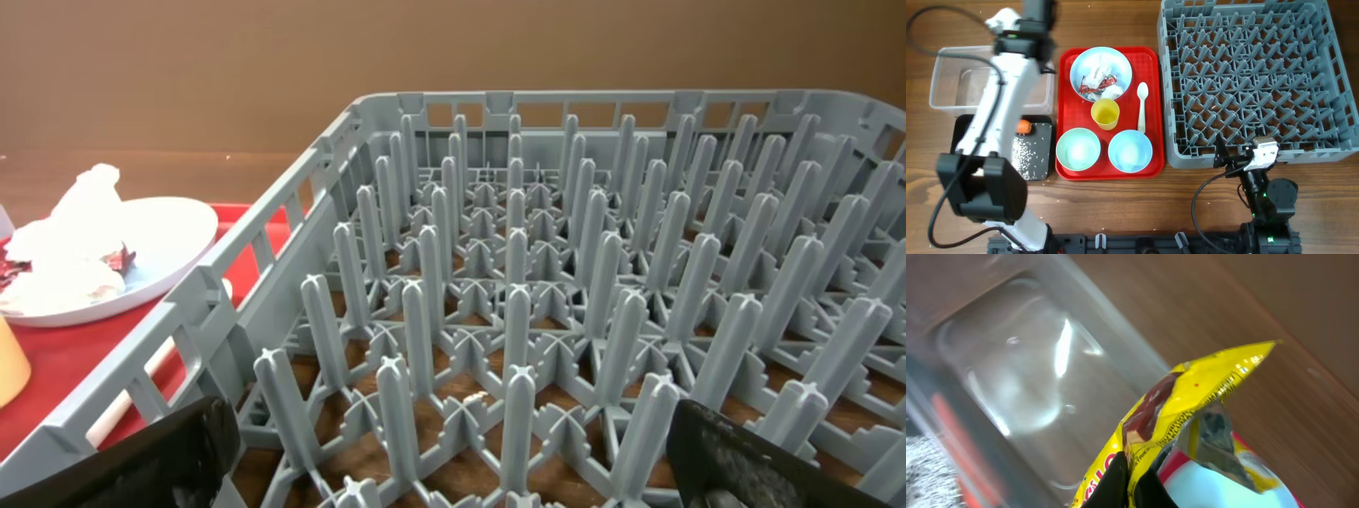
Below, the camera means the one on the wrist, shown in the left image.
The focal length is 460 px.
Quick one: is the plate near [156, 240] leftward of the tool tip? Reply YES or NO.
YES.
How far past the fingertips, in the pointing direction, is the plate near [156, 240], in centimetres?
~32.6cm.
